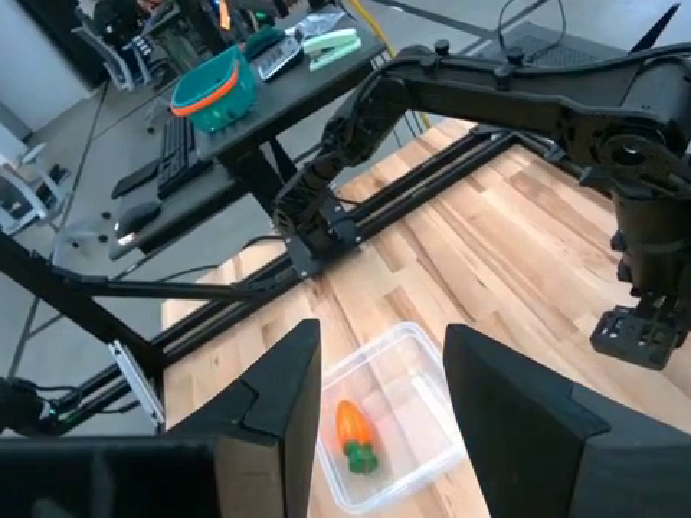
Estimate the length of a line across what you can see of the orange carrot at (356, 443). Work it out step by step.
Physical size ≈ 8.3 cm
Edges: (350, 402), (361, 472)
Apparent size = sqrt((361 - 350)^2 + (472 - 402)^2) = 71 px
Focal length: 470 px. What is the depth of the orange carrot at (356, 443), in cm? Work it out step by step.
Depth = focal length * physical size / apparent size = 470 * 8.3 / 71 = 54.9 cm
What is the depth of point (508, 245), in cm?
65.0
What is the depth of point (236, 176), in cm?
105.1
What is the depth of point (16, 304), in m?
3.548
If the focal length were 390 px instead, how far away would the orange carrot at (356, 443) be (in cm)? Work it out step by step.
Depth = focal length * physical size / apparent size = 390 * 8.3 / 71 = 45.6 cm
